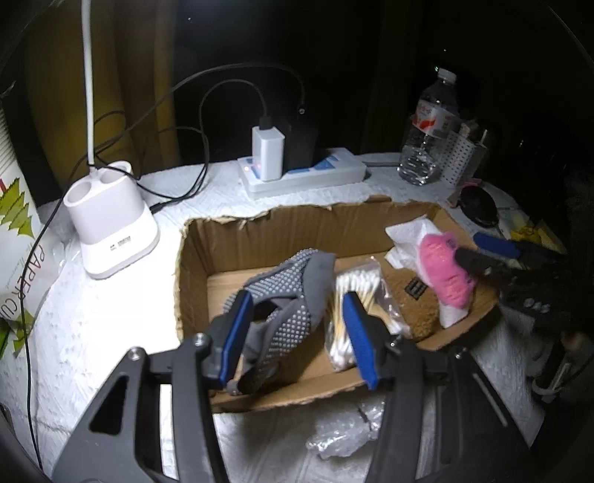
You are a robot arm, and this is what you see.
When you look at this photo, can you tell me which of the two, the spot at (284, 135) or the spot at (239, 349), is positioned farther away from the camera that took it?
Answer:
spot at (284, 135)
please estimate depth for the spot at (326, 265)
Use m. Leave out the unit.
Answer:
0.162
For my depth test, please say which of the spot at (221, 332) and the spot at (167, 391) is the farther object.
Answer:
spot at (167, 391)
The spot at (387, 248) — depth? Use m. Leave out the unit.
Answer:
0.232
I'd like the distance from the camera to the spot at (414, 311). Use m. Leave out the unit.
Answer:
0.160
